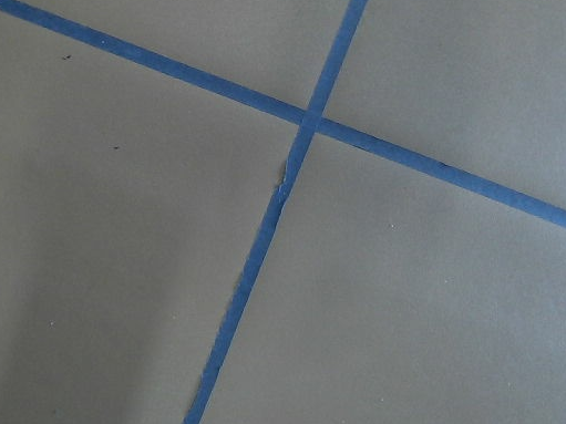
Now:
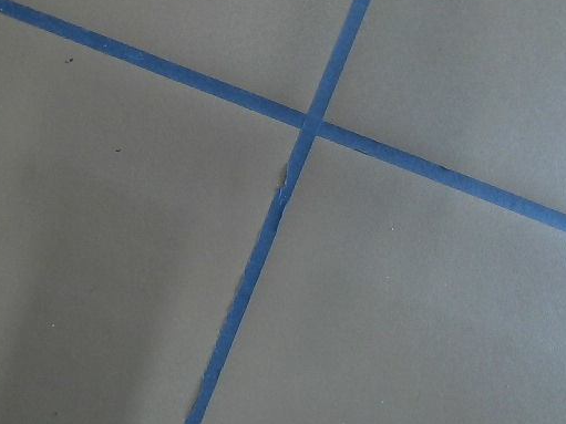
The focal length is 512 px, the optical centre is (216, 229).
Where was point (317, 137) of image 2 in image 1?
[316, 134]
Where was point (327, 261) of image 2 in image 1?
[326, 259]
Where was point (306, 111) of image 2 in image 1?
[305, 107]
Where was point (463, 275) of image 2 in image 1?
[464, 272]
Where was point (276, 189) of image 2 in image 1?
[275, 186]
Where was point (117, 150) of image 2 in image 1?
[116, 147]
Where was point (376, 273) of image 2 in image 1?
[375, 271]
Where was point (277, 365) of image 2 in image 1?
[277, 363]
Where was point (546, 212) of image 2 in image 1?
[547, 208]
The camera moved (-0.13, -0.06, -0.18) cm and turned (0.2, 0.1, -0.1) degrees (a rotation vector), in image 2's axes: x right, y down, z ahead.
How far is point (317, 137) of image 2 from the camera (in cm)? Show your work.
Same point in image 1: (316, 134)
Lens distortion: small
Corrected for the turn = (316, 134) rotated by (-0.2, -0.1, 0.1) degrees = (315, 136)
Disparity in x = 315 - 317 = -2 px, too small to triangulate
Depth by eye ≈ 32.7 cm
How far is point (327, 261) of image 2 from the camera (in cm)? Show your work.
Same point in image 1: (326, 259)
Lens distortion: small
Corrected for the turn = (326, 259) rotated by (-0.2, -0.1, 0.1) degrees = (325, 261)
Disparity in x = 325 - 327 = -2 px, too small to triangulate
Depth by eye ≈ 33.1 cm
